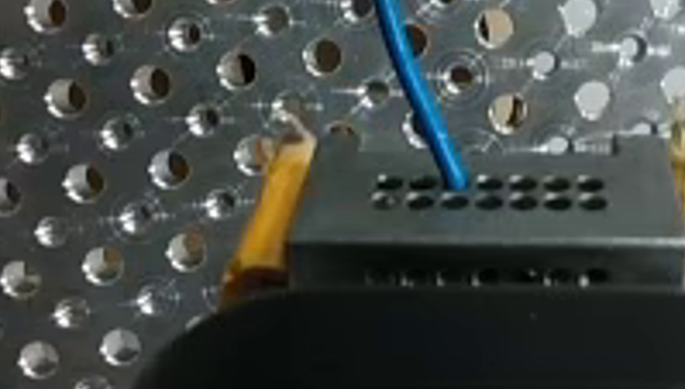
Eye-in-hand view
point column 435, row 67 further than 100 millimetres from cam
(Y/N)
Y
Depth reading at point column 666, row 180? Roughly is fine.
The depth is 111 millimetres.
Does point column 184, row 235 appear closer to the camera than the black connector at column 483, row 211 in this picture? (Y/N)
N
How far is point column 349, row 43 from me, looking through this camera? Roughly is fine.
Depth: 247 millimetres.
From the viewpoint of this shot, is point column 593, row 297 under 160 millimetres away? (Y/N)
Y
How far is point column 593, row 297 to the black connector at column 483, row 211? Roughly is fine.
Around 24 millimetres, point to point.
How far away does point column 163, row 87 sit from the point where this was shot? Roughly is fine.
Looks like 256 millimetres.
